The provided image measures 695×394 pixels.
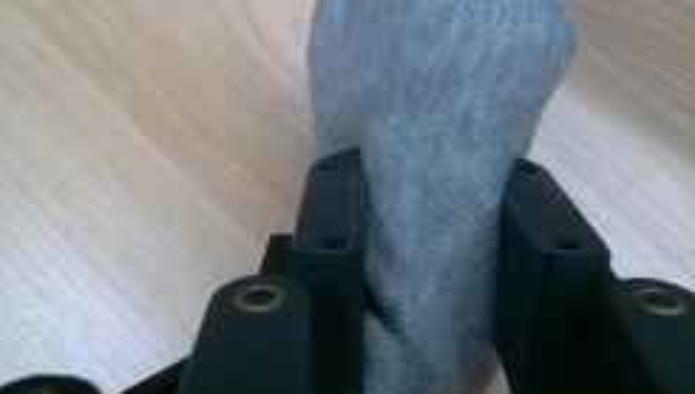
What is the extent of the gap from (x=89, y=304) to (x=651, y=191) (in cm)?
12.6

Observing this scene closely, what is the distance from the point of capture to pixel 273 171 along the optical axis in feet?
0.47

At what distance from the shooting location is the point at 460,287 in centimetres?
8.6

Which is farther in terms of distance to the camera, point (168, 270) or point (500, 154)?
point (168, 270)

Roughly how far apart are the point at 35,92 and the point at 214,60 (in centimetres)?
4.4

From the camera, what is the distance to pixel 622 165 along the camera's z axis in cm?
13.8

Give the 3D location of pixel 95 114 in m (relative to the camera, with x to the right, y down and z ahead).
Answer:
(-0.061, -0.020, 0.150)

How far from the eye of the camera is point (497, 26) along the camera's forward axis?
8.4 cm

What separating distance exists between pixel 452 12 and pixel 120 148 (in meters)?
0.09

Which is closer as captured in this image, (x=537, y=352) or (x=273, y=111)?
(x=537, y=352)

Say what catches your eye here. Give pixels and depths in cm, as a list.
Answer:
- sock (438, 97): 8.5 cm

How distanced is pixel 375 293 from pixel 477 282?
0.57 inches

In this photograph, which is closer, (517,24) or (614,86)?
(517,24)

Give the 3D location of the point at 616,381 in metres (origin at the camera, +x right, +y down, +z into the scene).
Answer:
(0.029, 0.020, 0.065)

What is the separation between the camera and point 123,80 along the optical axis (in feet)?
0.50

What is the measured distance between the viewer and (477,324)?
0.09 m

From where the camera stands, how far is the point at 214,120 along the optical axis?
5.82 inches

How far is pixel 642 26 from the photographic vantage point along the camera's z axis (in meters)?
0.15
